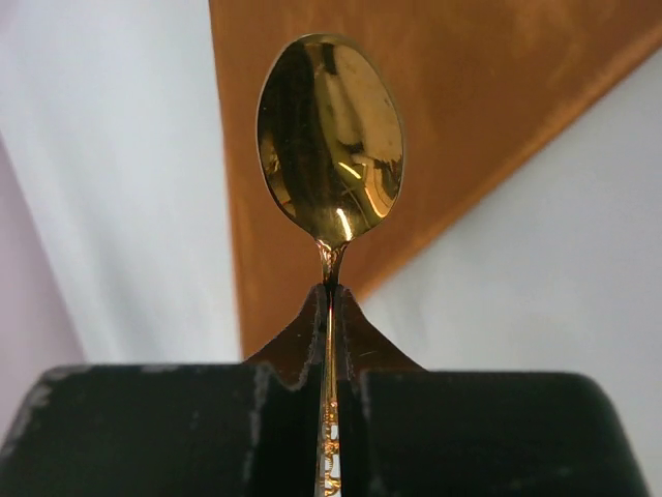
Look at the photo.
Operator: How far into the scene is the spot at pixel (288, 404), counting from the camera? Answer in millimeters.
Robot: Roughly 42 mm.
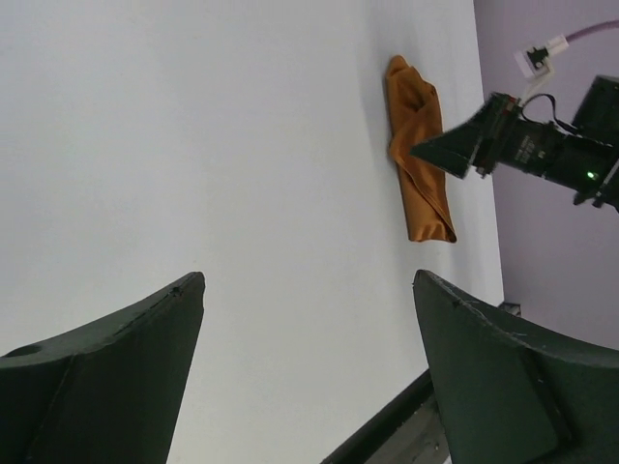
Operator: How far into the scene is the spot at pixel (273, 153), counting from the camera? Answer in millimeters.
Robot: Roughly 369 mm.
